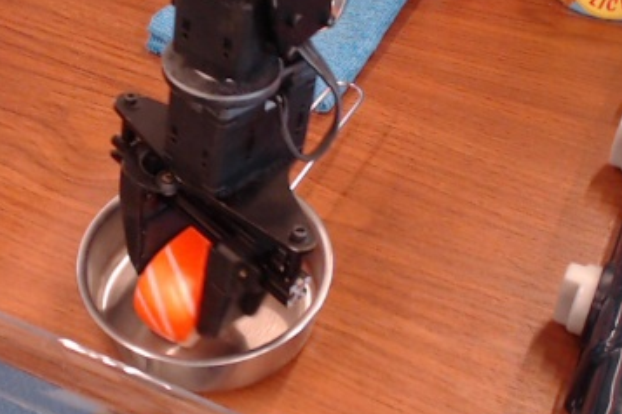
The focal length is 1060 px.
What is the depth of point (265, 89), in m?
0.34
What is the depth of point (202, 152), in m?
0.36
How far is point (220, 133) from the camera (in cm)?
34.7
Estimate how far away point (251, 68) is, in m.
0.34
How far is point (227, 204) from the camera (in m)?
0.36
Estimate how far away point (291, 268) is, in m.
0.36
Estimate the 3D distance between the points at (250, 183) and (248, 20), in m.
0.07
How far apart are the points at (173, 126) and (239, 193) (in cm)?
3.3
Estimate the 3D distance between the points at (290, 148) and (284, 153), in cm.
0.3
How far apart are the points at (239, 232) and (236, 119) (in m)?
0.05
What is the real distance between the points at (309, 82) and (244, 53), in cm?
4.5
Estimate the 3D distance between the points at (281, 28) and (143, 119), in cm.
8.9
